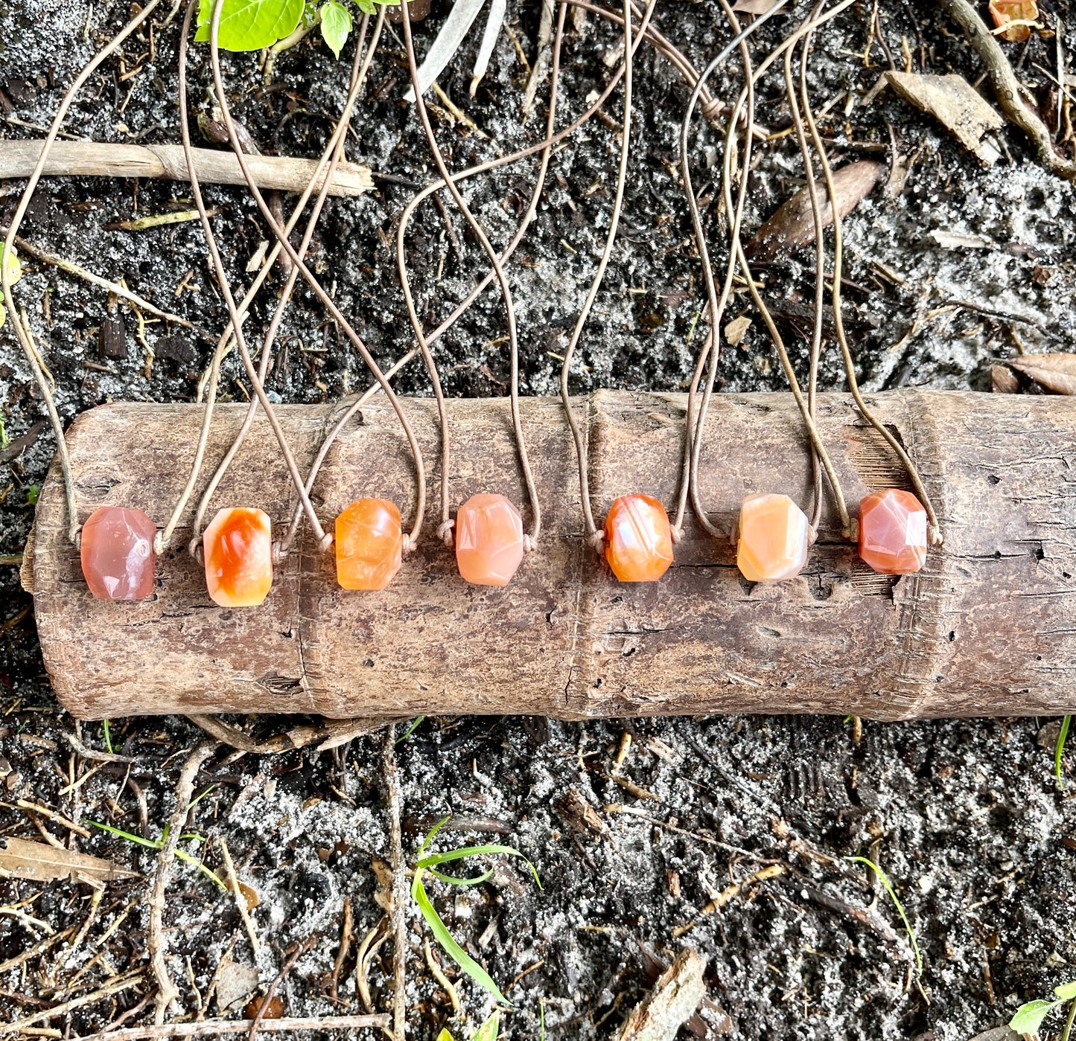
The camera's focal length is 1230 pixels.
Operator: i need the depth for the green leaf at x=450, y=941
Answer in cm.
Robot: Approx. 24.8cm
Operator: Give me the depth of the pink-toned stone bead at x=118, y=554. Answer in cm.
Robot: Approx. 22.1cm
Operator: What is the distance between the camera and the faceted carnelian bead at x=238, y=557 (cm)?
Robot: Approx. 22.0cm
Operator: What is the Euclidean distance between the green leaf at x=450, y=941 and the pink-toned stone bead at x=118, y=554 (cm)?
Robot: Approx. 10.1cm
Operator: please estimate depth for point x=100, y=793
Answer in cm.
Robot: Approx. 26.6cm
